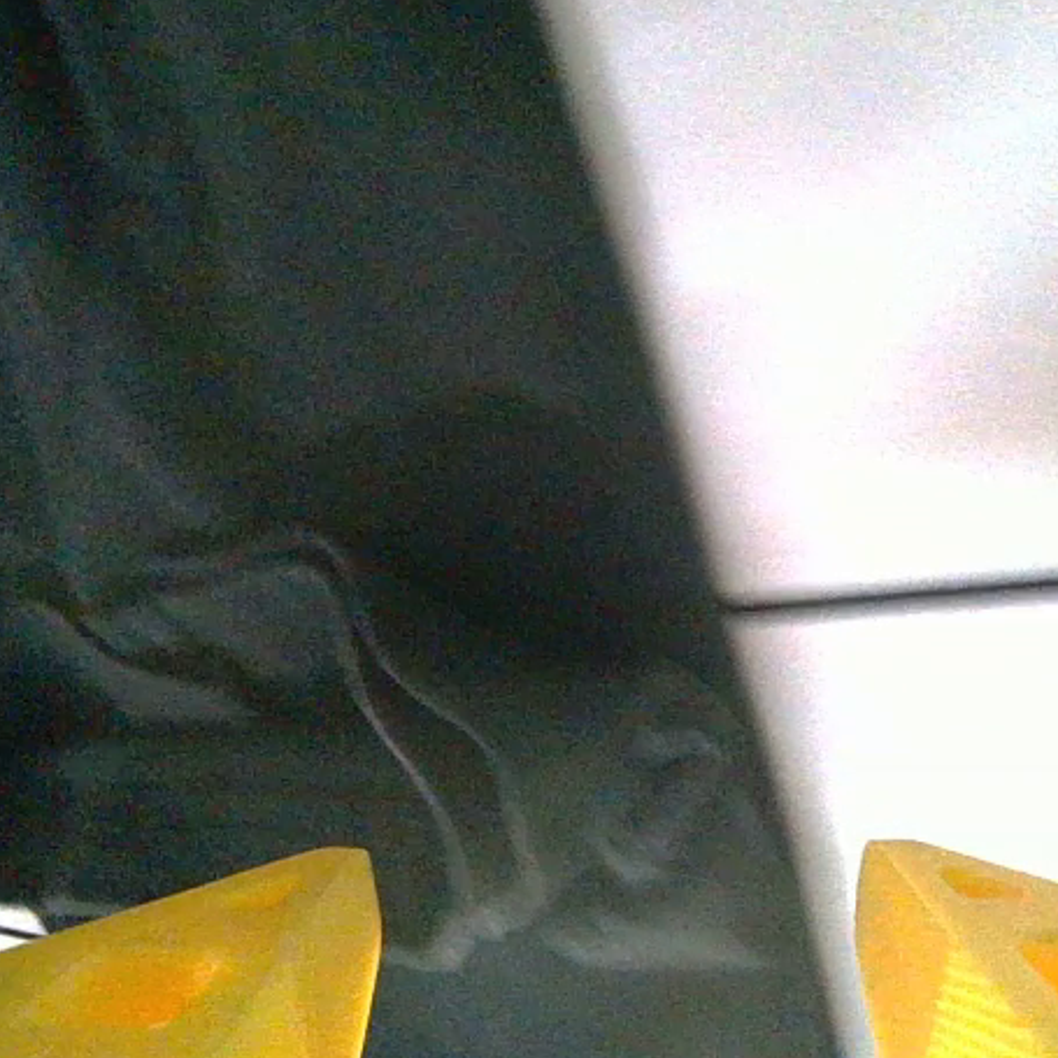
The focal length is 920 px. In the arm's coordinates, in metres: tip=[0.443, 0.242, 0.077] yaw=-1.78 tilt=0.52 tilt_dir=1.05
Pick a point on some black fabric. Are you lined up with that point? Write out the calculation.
Black fabric: at (256, 417)
Going straight down, the gripper lands at: (797, 664)
Error right in the picture ~ -0.108 m
Error up in the picture ~ 0.034 m
Picture right, in the arm's axes = (cos(yaw), sin(yaw)) = (cos(-1.78), sin(-1.78)) = (-0.208, -0.978)
Picture up, in the arm's axes = (-sin(yaw), cos(yaw)) = (0.978, -0.208)
Move = error right * picture right + error up * picture up = -0.108 * (-0.208, -0.978) + 0.034 * (0.978, -0.208) = (0.056, 0.099) m
Target = tip + move = (0.443, 0.242) + (0.056, 0.099) = (0.499, 0.341) m
Distance to move = sqrt(0.056**2 + 0.099**2) = 0.114 m
Lined up (within 0.02 m)? 0.114 >= 0.02, so no
